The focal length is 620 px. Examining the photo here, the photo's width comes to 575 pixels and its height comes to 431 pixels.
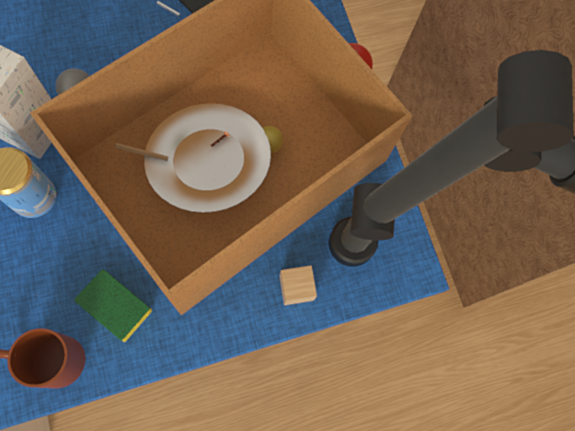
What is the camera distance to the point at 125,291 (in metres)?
0.891

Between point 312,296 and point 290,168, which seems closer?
point 312,296

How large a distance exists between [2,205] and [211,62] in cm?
38.4

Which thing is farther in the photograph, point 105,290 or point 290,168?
point 290,168

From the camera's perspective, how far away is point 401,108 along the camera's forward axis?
0.841 meters

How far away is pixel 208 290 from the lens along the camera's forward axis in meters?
0.897

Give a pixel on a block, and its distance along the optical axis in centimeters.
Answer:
[297, 285], 89.3 centimeters

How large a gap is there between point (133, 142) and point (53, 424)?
3.300ft

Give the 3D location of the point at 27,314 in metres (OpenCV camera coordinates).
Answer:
(-0.369, 0.141, 0.902)

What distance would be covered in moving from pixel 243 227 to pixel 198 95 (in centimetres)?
23.3

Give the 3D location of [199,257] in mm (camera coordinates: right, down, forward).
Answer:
(-131, 63, 937)

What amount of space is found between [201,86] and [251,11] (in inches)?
5.87

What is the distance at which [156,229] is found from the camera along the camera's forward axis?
94.5 centimetres

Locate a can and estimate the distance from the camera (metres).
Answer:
(17, 182), 0.829 metres

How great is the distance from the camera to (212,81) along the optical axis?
3.340 ft

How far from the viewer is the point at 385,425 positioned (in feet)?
5.577

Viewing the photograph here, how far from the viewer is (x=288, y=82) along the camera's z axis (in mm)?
1027

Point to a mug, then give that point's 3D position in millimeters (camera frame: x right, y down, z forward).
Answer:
(44, 358), at (-337, 199, 883)

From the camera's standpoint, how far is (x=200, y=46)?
0.933m

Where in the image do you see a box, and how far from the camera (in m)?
(0, 92), 0.788 m
